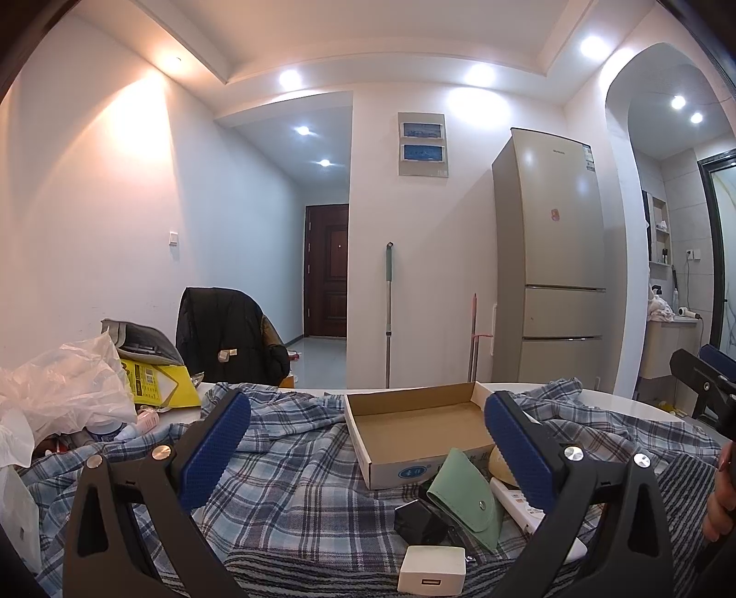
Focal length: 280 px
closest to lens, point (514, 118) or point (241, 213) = point (514, 118)
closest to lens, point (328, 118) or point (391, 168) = point (391, 168)
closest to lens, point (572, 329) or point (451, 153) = point (572, 329)
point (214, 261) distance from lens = 2.2 m
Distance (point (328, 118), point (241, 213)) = 1.3 m
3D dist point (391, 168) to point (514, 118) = 1.0 m
